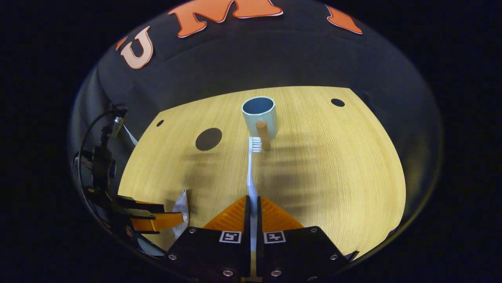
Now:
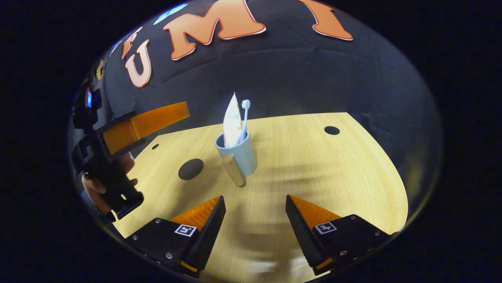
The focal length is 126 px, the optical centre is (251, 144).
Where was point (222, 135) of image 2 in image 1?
[249, 101]
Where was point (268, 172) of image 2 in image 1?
[288, 136]
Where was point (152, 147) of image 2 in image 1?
[157, 125]
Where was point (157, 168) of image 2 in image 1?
[168, 145]
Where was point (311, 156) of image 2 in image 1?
[322, 123]
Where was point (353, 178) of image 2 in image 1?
[358, 145]
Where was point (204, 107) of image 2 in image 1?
[213, 79]
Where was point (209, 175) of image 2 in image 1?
[231, 143]
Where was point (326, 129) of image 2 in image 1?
[332, 100]
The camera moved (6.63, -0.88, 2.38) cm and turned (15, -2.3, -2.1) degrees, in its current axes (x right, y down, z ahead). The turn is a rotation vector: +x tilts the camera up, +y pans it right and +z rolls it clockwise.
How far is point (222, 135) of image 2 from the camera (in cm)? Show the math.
Match in image 1: (249, 101)
Lens distortion: too large to triangulate
Depth ≈ 27.2 cm
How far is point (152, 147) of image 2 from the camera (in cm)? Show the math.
Match in image 1: (157, 125)
Lens distortion: too large to triangulate
Depth ≈ 53.6 cm
